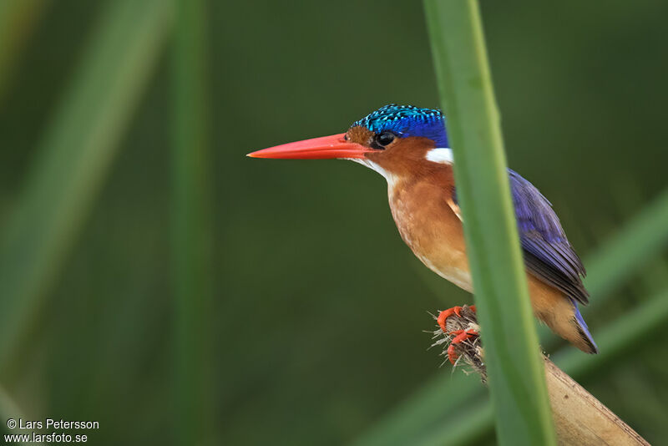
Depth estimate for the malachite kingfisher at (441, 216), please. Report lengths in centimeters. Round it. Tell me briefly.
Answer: I'd estimate 32 centimeters.
